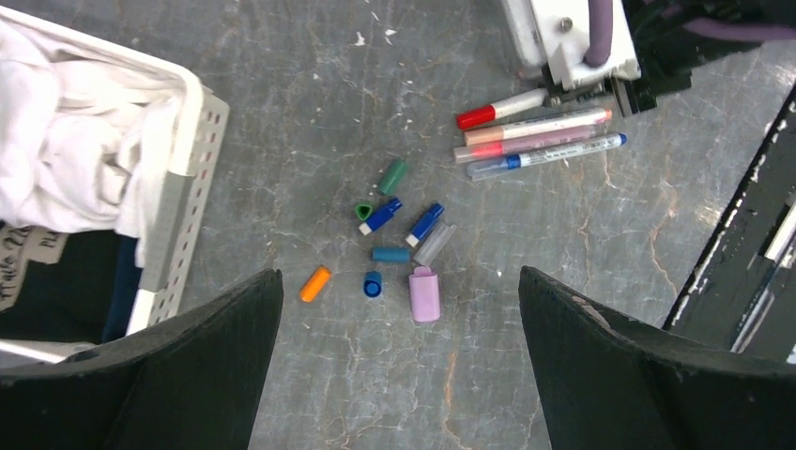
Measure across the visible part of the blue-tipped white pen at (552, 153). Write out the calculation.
Real size ≈ 13.5 cm
Opposite edges: (467, 173), (625, 136)
Apparent size = √((625 - 467)² + (173 - 136)²) = 162 px
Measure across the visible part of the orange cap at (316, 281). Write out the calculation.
Real size ≈ 3.4 cm
Opposite edges: (302, 300), (327, 268)
Apparent size = √((327 - 302)² + (300 - 268)²) = 41 px
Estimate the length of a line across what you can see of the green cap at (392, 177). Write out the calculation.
Real size ≈ 3.0 cm
Opposite edges: (383, 192), (402, 161)
Apparent size = √((402 - 383)² + (192 - 161)²) = 36 px
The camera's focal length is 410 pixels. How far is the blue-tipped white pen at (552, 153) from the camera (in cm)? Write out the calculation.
Depth = focal length · real size / apparent size = 410 · 13.5 / 162 = 34.2 cm
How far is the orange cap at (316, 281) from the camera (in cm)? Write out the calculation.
Depth = focal length · real size / apparent size = 410 · 3.4 / 41 = 34.0 cm
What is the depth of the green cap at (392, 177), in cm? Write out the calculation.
Depth = focal length · real size / apparent size = 410 · 3.0 / 36 = 34.2 cm
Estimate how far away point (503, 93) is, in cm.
33.6
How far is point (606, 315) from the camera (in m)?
0.098
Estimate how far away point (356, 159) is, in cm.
33.8
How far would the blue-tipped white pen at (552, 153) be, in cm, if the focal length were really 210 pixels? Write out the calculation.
Depth = focal length · real size / apparent size = 210 · 13.5 / 162 = 17.5 cm
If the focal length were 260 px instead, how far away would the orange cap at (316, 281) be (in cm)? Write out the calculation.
Depth = focal length · real size / apparent size = 260 · 3.4 / 41 = 21.6 cm
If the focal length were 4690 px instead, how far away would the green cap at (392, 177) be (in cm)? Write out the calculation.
Depth = focal length · real size / apparent size = 4690 · 3.0 / 36 = 390.8 cm
